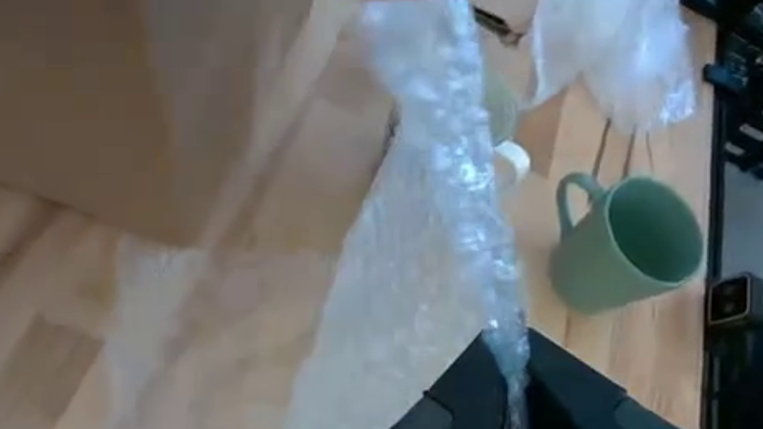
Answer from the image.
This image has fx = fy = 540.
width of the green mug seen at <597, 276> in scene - 106 millimetres
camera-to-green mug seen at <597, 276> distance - 409 millimetres
